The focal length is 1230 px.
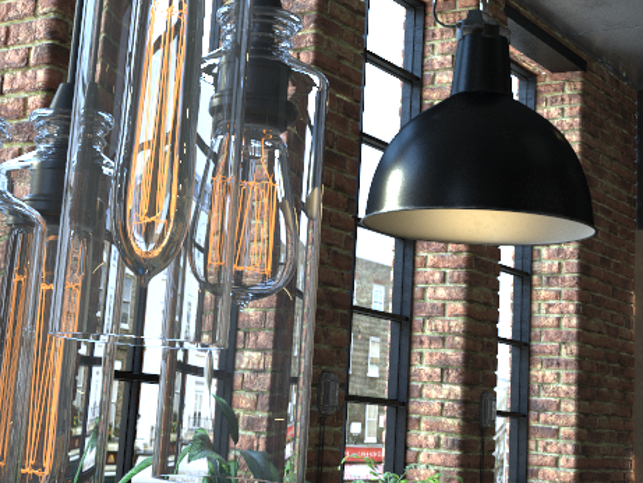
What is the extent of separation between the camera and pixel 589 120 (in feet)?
20.6

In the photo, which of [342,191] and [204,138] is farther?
[342,191]

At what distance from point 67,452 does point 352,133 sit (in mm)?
3716

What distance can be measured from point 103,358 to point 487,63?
2280mm

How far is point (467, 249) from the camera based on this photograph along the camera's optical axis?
5.07 metres

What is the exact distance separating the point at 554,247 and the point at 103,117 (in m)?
5.80

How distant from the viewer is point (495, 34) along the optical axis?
2.84m

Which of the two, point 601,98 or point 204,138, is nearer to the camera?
point 204,138

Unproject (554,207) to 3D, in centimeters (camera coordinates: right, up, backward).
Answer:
(49, 7, -263)

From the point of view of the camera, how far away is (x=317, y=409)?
4073mm

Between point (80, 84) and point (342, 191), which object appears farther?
point (342, 191)

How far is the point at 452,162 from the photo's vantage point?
263cm

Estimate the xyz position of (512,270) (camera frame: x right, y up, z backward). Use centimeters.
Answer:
(92, -13, -605)

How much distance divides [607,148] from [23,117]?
13.4 ft

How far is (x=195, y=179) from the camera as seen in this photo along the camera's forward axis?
0.52 m

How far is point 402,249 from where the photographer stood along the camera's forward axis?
520 cm

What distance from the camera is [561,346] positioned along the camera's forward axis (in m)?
6.09

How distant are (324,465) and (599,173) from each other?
2.86 m

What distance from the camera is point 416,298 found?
516 cm

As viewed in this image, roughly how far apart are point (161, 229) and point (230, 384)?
0.41ft

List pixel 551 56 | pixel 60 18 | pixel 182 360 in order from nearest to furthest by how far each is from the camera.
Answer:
pixel 182 360 < pixel 60 18 < pixel 551 56

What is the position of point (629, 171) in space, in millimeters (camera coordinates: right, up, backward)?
(1666, 389, -6796)

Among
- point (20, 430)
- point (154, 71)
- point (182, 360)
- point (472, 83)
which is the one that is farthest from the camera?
point (472, 83)
